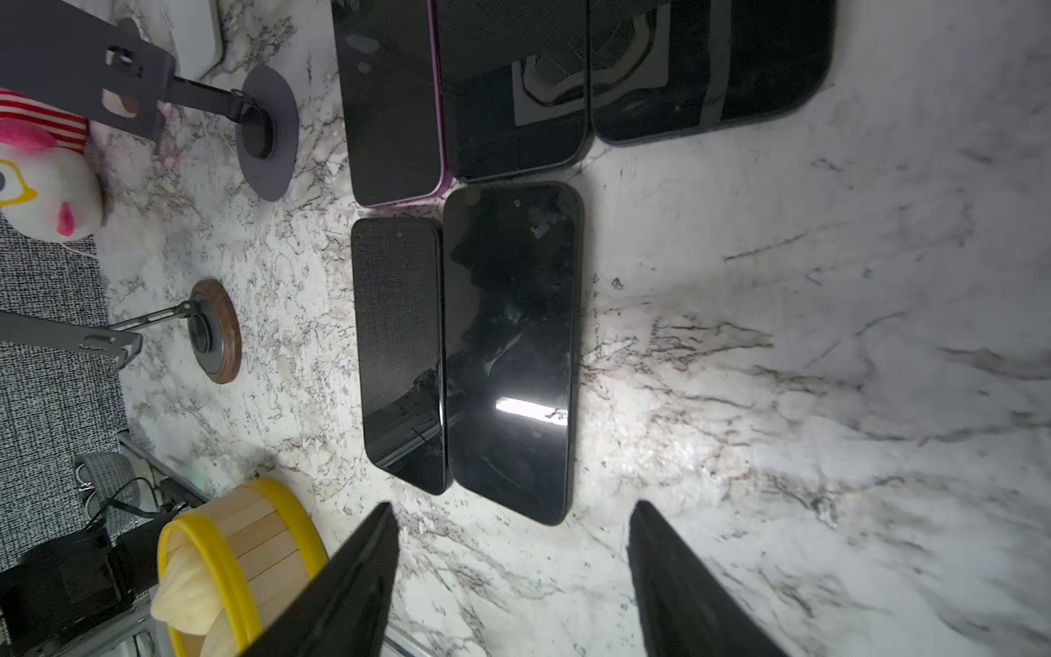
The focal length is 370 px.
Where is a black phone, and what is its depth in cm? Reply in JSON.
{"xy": [512, 229], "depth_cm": 16.1}
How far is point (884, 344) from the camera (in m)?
0.11
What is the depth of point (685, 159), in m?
0.13
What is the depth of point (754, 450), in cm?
13.2
